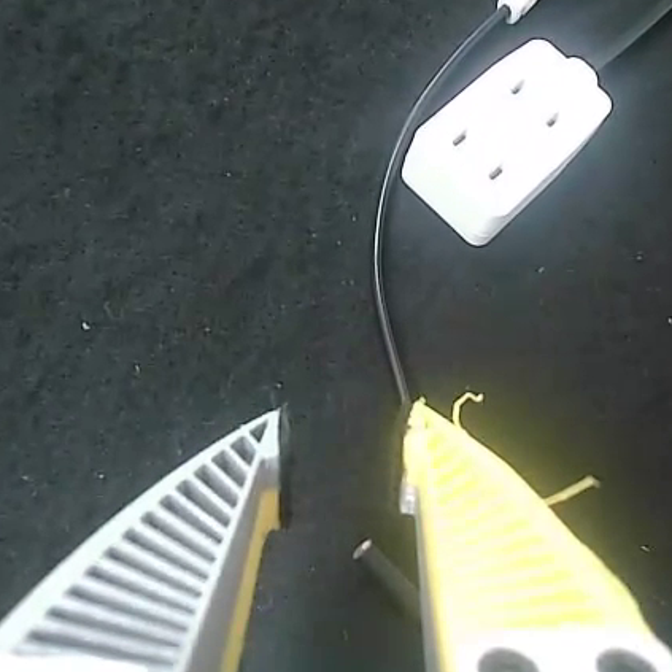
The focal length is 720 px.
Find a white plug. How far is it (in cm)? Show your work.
Location: (498, 143)
Opposite edges: (431, 207), (582, 61)
Span in pixels = √((582 − 431)² + (207 − 61)²) = 210 px
True span ≈ 5.2 cm
Depth = focal length × true span ÷ span in pixels = 720 × 5.2 ÷ 210 = 17.8 cm
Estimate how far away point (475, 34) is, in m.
0.198
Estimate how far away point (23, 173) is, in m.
0.177
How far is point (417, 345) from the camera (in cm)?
17.2
